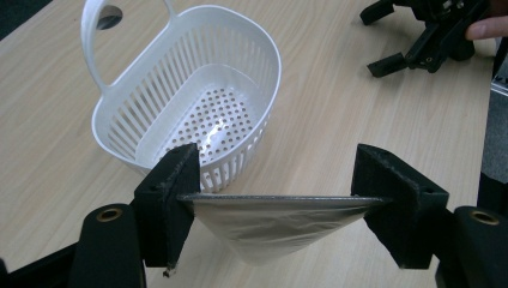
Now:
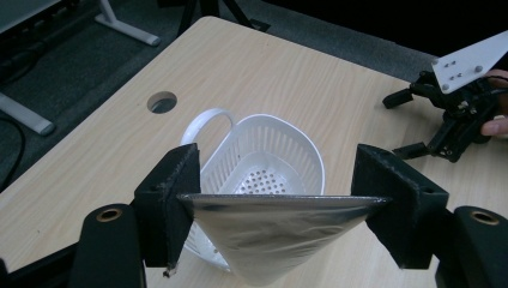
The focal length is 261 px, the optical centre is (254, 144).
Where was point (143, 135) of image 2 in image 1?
[81, 53]
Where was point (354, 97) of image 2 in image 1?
[328, 13]
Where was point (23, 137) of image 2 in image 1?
out of view
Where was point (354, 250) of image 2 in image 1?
[319, 169]
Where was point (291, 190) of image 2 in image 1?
[252, 108]
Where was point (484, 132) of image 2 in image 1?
[469, 36]
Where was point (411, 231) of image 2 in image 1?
on the gripper
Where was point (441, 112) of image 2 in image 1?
[423, 25]
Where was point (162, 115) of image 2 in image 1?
[104, 32]
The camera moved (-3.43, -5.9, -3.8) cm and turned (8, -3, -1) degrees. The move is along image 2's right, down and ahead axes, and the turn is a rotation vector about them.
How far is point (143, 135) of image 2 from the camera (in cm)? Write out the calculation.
Match in image 1: (81, 53)
Lens distortion: small
With the camera's turn undone = (81, 53) rotated by (-8, 3, 1) degrees = (107, 92)
Disparity in y = 92 − 135 = -43 px
Pixels from centre = 92 − 144 = -52 px
Depth = (focal length × move down − pixels from centre × move ahead) ÷ disparity = (261 × (-5.9) − (-52) × (-3.8)) ÷ (-43) = (-1539.9 − 197.6) ÷ (-43) = -1737.5 ÷ (-43) = 40.4 cm
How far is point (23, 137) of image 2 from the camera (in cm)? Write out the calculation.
Match in image 1: out of view, so can't triangulate
Depth by eye ≈ 116.4 cm
